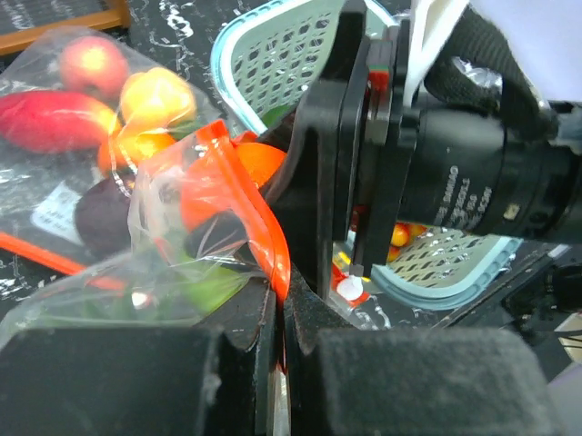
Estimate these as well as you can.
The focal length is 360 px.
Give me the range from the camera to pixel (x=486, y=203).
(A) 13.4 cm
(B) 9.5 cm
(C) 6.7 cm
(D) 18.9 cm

A

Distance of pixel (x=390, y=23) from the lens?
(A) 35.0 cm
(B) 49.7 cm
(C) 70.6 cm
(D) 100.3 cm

A

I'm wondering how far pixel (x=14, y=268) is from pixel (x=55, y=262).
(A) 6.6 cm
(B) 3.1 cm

A

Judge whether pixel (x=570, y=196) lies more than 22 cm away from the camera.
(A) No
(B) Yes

A

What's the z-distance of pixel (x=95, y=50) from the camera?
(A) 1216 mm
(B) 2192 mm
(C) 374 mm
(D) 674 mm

C

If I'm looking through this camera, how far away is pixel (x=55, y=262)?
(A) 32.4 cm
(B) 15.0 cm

A

